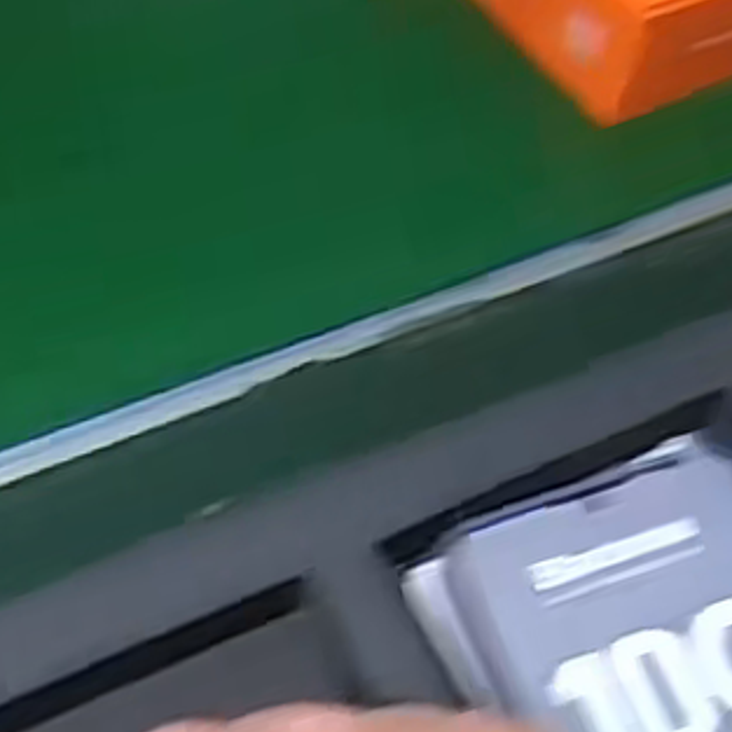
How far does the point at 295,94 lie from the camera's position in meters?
0.770

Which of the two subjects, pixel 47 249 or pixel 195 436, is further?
pixel 47 249

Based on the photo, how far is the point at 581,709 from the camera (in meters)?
0.324

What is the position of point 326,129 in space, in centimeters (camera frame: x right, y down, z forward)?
(-2.1, -12.3, 76.2)

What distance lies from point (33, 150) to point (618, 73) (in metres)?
0.378

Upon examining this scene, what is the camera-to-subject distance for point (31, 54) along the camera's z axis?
79.9cm

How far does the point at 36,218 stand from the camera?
0.801 m

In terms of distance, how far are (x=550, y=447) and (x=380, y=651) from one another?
6.7 cm

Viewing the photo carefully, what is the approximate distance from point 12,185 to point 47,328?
0.268ft

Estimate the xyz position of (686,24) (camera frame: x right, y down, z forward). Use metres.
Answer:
(0.125, -0.133, 0.565)

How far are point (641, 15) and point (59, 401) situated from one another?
402 millimetres

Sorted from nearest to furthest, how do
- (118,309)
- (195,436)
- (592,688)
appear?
(592,688) < (195,436) < (118,309)

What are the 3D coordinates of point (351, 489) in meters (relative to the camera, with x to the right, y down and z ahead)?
(-0.003, 0.029, 0.350)

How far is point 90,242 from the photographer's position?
0.798 meters

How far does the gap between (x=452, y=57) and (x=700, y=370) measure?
0.381m

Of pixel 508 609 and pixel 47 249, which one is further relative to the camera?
pixel 47 249

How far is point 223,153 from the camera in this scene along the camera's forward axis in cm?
78.4

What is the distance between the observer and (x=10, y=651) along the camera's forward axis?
0.316 m

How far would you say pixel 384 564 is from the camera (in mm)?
334

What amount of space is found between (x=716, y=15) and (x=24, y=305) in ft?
1.346

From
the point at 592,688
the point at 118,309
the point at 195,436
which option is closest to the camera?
the point at 592,688

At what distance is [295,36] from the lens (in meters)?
0.767

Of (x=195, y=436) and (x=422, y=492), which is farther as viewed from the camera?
(x=195, y=436)
